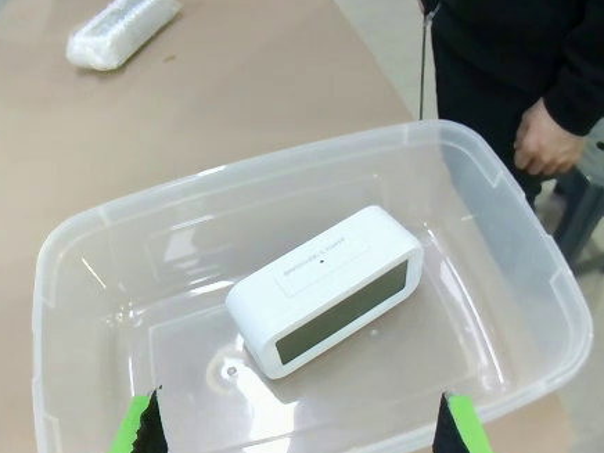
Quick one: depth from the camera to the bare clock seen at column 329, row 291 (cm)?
roughly 31.8 cm
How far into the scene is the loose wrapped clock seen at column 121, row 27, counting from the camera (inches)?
roughly 23.1 in
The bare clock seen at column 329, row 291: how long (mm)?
roughly 133 mm
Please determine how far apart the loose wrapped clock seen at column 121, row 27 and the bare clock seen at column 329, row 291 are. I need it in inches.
roughly 19.1 in
